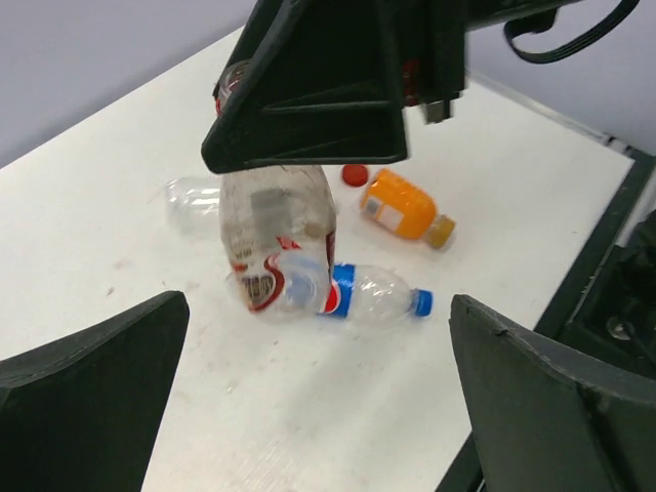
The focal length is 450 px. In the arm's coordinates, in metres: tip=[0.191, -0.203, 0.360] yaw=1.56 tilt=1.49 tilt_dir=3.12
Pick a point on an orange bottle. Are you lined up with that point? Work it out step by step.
Orange bottle: at (403, 210)
Going straight down, the gripper lands at: (306, 467)
Offset right in the picture: about 0.107 m
Offset up in the picture: about 0.282 m
Picture right, in the arm's axes = (cos(yaw), sin(yaw)) = (cos(1.56), sin(1.56)) = (0.011, 1.000)
Picture up, in the arm's axes = (-sin(yaw), cos(yaw)) = (-1.000, 0.011)
Move = offset right * picture right + offset up * picture up = 0.107 * (0.011, 1.000) + 0.282 * (-1.000, 0.011) = (-0.281, 0.110) m
Goal = tip + move = (0.191, -0.203) + (-0.281, 0.110) = (-0.090, -0.093) m
Distance to move = sqrt((-0.281)^2 + 0.110^2) = 0.302 m
Lined up (within 0.02 m)? 0.302 >= 0.02, so no
